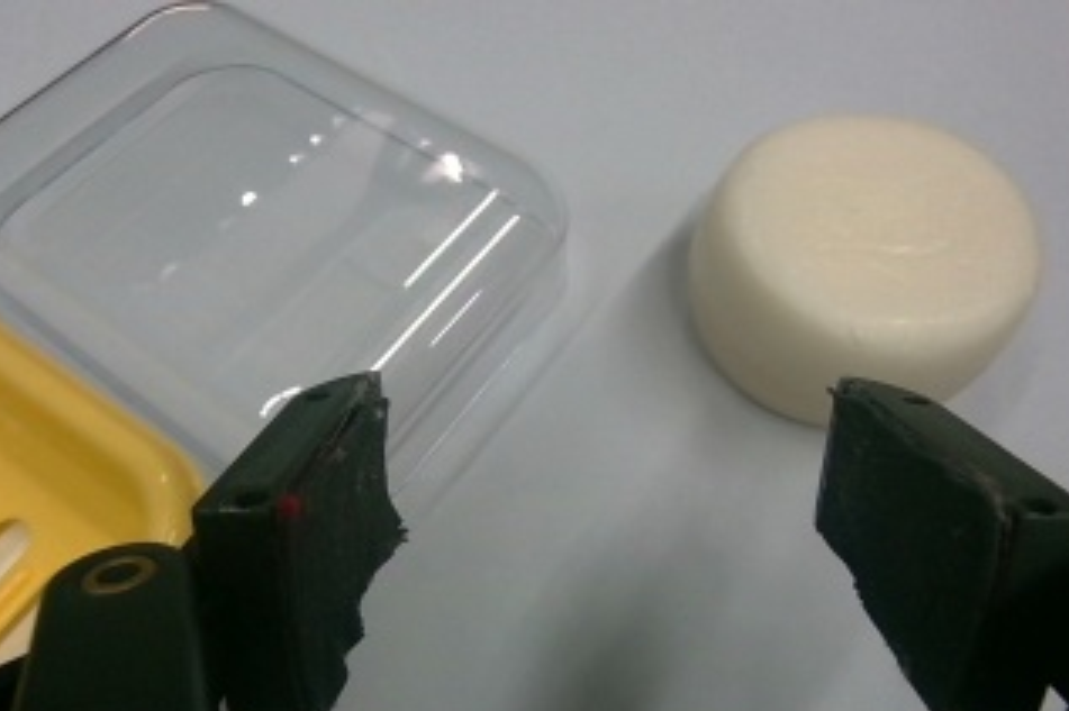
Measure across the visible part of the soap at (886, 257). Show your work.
True span: about 6.7 cm
Edge pixels: (688, 300), (1037, 225)
Span in pixels = sqrt((1037 - 688)^2 + (300 - 225)^2) = 357 px
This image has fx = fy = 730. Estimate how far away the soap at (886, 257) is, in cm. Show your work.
Depth = focal length * true span / span in pixels = 730 * 6.7 / 357 = 13.7 cm
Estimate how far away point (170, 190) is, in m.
0.192
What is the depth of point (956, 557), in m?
0.073
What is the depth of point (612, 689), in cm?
13.6
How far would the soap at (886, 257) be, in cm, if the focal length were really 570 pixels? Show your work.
Depth = focal length * true span / span in pixels = 570 * 6.7 / 357 = 10.7 cm
